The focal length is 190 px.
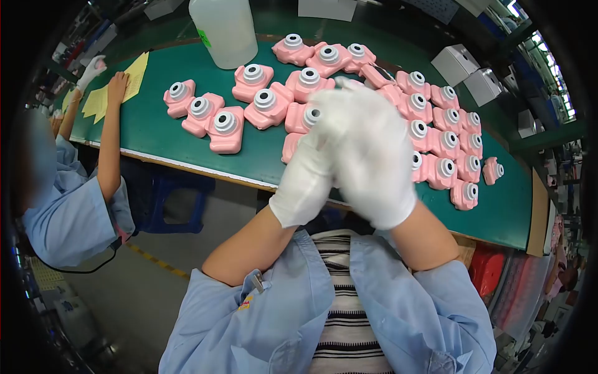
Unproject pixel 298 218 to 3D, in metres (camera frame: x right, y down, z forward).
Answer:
(-0.004, 0.025, 0.211)

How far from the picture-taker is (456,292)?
17.2cm

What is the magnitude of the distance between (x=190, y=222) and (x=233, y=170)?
75.7 cm

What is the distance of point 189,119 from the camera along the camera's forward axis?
0.896 ft

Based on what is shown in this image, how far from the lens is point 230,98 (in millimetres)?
296

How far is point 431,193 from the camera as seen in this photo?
30.8 centimetres

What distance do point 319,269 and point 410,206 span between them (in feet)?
0.471

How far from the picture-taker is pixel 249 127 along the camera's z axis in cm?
29.8

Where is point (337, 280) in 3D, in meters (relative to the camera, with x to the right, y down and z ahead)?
(0.046, 0.110, 0.228)

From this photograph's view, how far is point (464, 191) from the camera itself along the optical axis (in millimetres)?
281

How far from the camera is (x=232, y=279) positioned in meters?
0.253

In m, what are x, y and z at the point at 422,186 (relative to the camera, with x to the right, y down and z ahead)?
(0.224, -0.019, 0.307)

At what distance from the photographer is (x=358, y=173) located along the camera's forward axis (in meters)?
0.149

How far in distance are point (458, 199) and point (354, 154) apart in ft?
1.019

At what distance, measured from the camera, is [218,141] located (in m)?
0.272
